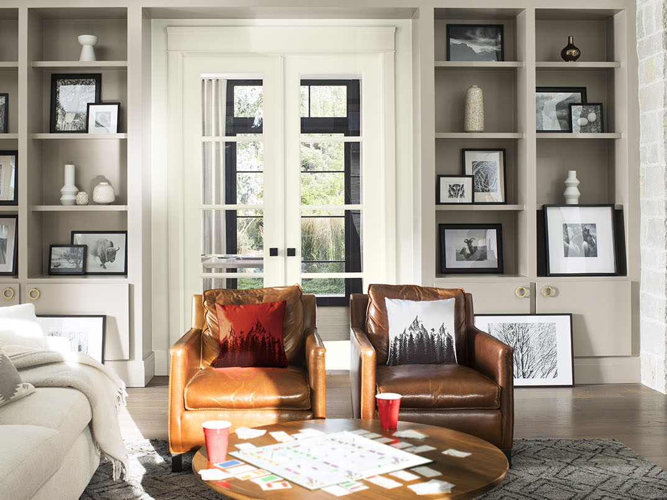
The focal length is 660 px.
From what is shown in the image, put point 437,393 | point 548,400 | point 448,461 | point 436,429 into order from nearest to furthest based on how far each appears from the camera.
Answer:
point 448,461 → point 436,429 → point 437,393 → point 548,400

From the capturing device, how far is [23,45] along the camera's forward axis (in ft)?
14.4

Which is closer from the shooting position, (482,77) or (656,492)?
(656,492)

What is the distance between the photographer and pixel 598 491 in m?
2.78

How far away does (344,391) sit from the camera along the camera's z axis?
4.39 m

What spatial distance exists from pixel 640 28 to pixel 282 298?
3.21 meters

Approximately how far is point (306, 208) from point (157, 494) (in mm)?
2643

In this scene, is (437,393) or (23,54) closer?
(437,393)

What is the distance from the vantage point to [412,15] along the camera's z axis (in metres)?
4.78

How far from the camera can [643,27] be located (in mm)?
4623

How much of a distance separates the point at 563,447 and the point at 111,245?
3.26 m

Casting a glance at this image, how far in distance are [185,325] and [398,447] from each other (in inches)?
118

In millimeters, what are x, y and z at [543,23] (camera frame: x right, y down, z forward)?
(1555, -1684, 4938)

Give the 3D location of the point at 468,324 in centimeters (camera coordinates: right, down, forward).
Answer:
(73, 40, 359)

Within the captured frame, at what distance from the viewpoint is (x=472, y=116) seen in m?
4.74

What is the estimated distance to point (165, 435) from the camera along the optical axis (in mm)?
3418

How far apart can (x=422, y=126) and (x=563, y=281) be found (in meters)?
1.47

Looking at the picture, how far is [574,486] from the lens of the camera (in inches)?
111

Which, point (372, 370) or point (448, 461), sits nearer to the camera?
point (448, 461)

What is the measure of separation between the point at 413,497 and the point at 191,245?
3411 mm

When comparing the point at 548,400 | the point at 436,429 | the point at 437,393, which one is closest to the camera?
the point at 436,429

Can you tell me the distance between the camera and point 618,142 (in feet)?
15.7

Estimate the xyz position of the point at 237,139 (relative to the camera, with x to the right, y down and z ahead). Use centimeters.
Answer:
(-72, -82, 484)
